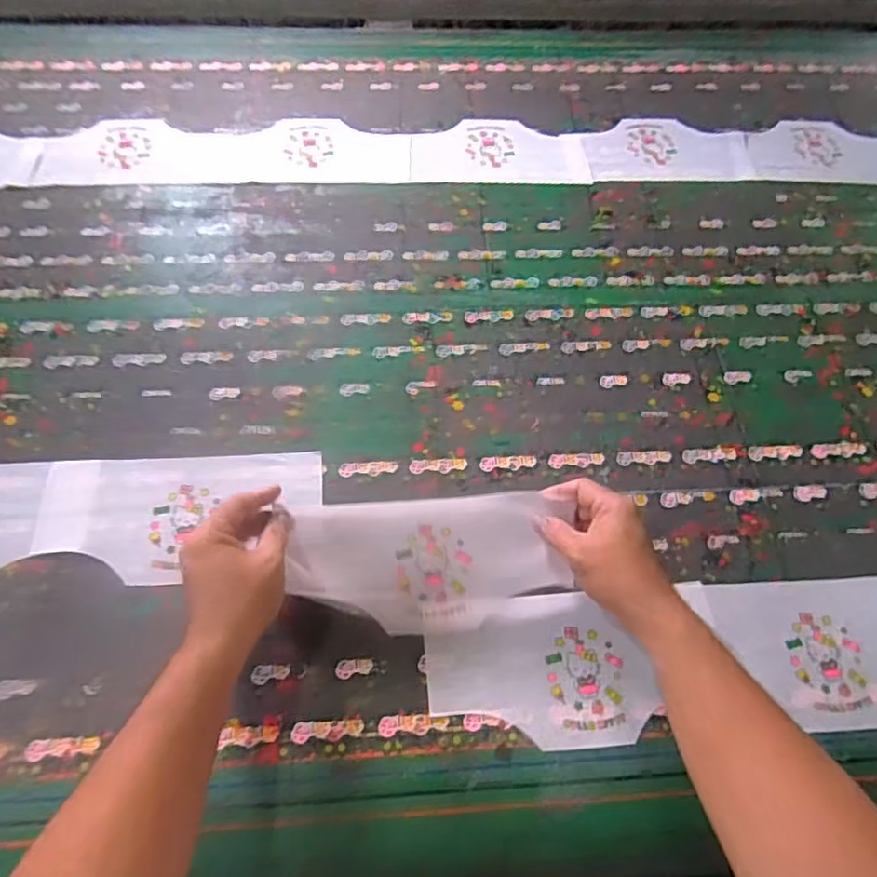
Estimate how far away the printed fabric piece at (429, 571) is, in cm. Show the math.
Edge pixels: (286, 587), (568, 566)
Physical size ≈ 27.4 cm
Size in the image = √((568 − 286)² + (587 − 566)²) = 283 px
Focal length ≈ 600 px
Distance from the camera = focal length × physical size ÷ size in the image = 600 × 27.4 ÷ 283 = 58.1 cm
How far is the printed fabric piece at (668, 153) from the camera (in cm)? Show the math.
Edge pixels: (584, 151), (746, 150)
Physical size ≈ 24.6 cm
Size in the image = √((746 − 584)² + (151 − 150)²) = 162 px
Distance from the camera = focal length × physical size ÷ size in the image = 600 × 24.6 ÷ 162 = 91.1 cm
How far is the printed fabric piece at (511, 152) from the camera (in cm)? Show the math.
Edge pixels: (409, 151), (584, 153)
Physical size ≈ 25.9 cm
Size in the image = √((584 − 409)² + (153 − 151)²) = 175 px
Distance from the camera = focal length × physical size ÷ size in the image = 600 × 25.9 ÷ 175 = 88.8 cm
